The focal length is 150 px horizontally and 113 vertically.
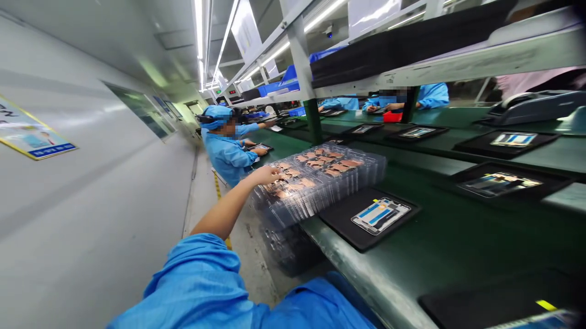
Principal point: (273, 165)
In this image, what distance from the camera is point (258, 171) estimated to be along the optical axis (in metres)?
0.46

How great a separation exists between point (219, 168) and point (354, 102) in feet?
6.36

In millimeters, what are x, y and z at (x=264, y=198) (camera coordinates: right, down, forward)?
(-31, 143, 482)

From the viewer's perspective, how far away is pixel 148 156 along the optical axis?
6.021 ft

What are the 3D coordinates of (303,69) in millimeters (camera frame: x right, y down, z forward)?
(108, -479, 546)

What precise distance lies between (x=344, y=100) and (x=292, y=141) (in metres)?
1.08

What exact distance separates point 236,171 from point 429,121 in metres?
1.64

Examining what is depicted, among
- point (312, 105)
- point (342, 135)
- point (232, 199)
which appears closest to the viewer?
point (232, 199)

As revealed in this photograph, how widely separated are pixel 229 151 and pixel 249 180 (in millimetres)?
555

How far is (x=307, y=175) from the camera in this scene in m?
0.53

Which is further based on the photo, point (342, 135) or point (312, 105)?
point (342, 135)

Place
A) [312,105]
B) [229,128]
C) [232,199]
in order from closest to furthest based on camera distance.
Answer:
[232,199] → [312,105] → [229,128]

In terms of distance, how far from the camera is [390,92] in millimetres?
1163

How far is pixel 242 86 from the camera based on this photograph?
136.56 inches

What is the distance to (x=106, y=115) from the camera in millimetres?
1458

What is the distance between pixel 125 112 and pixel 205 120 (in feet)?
6.45

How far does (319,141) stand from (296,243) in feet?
2.50

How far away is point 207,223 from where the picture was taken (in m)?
0.34

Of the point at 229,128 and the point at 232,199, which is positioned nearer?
the point at 232,199

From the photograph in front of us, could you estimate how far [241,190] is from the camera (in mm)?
398

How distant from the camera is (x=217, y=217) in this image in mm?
344

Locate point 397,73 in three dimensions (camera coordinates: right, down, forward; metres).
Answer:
(0.281, -0.278, 0.330)
